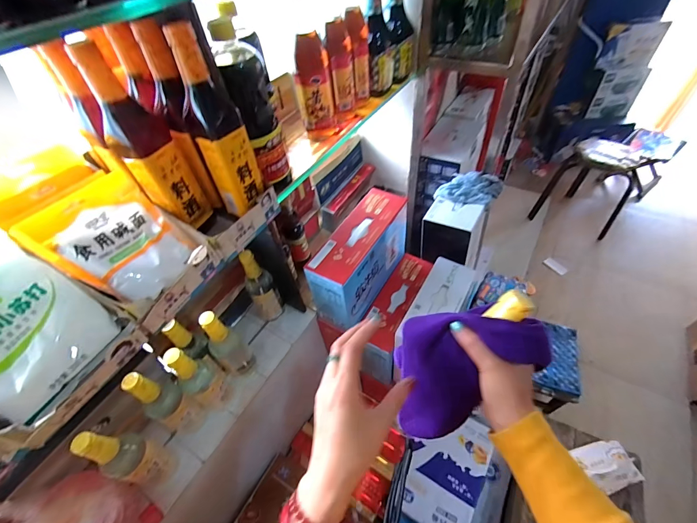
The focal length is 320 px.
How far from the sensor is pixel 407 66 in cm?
81.8

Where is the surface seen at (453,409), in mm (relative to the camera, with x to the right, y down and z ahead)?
(122, 172, 370)

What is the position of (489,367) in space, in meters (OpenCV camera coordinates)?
(0.145, 0.109, 0.328)

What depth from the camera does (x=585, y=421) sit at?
4.223 ft

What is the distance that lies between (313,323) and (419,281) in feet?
1.060

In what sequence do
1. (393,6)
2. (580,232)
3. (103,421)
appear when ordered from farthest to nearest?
(580,232) → (393,6) → (103,421)

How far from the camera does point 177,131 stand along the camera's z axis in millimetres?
426

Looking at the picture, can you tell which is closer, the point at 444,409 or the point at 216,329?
the point at 444,409

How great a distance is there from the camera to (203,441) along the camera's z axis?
670 mm

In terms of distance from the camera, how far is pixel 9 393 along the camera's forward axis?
12.39 inches

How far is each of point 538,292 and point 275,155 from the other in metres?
1.674

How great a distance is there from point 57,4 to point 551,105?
9.003ft

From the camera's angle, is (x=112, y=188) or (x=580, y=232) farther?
(x=580, y=232)

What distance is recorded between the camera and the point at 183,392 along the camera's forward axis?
61.0 cm

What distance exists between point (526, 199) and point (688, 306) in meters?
0.973

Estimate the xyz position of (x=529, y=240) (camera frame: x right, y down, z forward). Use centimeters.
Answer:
(114.8, -13.4, 203.2)

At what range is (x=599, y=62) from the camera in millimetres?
2004

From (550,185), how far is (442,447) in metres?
1.713

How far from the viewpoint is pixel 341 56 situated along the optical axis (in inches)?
24.84

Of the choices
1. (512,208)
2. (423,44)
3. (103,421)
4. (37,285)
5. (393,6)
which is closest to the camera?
(37,285)

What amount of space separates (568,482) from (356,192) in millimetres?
974

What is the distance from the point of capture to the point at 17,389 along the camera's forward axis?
1.039 feet
